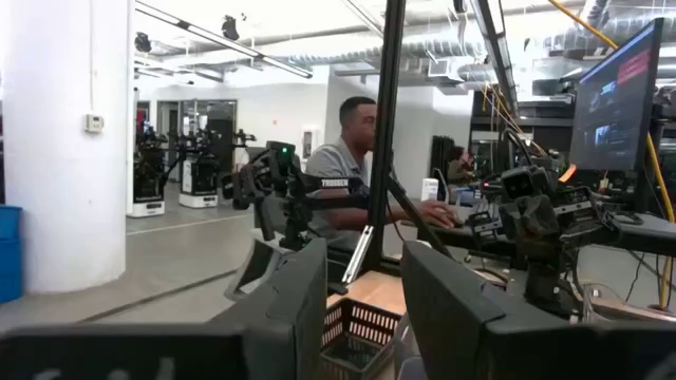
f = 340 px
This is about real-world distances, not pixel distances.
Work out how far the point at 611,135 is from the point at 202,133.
Around 5.21m
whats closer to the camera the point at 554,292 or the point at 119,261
The point at 554,292
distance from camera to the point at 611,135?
Around 1.00m
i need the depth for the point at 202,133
Around 5.29m
